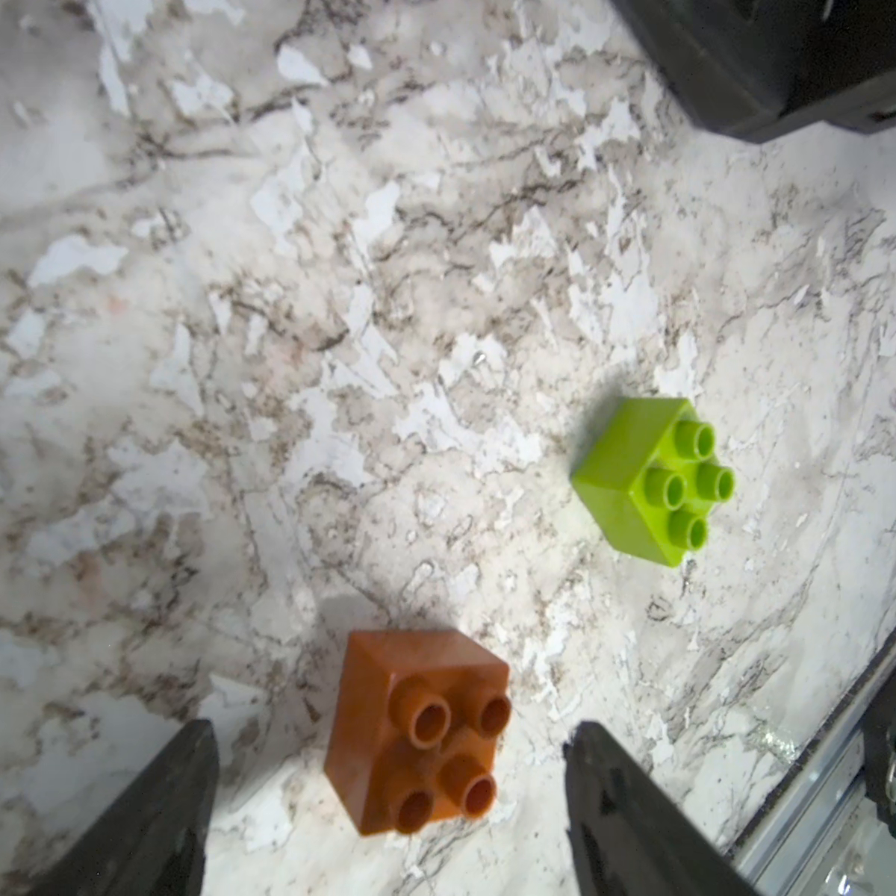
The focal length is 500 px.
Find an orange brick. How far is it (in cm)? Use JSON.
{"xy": [424, 707], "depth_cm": 9.4}
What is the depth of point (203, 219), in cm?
9.1
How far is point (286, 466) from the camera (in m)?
0.102
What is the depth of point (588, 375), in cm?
14.2
